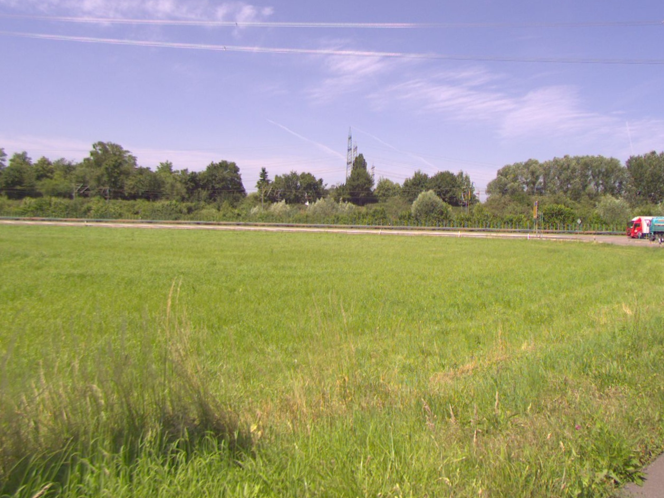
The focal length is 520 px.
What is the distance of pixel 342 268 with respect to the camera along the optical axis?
25338 mm

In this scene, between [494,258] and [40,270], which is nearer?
[40,270]

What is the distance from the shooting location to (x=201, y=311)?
14.5m

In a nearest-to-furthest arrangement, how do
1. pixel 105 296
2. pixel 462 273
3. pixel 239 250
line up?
pixel 105 296, pixel 462 273, pixel 239 250

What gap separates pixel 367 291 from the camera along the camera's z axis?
18.3 meters

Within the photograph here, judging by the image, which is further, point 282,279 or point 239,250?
point 239,250

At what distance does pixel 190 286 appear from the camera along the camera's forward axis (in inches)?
708

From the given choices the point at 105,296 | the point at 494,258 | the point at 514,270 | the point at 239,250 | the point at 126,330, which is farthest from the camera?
the point at 239,250

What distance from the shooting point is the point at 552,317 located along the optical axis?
1427cm

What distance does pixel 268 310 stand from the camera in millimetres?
14490

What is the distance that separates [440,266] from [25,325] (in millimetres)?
22181

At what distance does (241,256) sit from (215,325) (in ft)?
66.2

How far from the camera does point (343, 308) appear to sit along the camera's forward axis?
48.7 feet

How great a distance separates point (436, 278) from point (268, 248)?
2006cm

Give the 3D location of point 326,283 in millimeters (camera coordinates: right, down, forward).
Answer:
(-190, 1213, 19233)

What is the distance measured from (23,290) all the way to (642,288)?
2275 cm

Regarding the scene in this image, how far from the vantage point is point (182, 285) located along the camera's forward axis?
1841 centimetres

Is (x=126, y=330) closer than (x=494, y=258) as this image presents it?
Yes

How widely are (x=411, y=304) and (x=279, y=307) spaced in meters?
3.99

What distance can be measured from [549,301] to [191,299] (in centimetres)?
1163

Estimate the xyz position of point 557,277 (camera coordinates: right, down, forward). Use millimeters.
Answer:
(10714, 1287, 24468)

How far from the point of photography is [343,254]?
120 ft

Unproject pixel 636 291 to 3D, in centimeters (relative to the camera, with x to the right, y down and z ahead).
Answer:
(1221, 163, 2052)
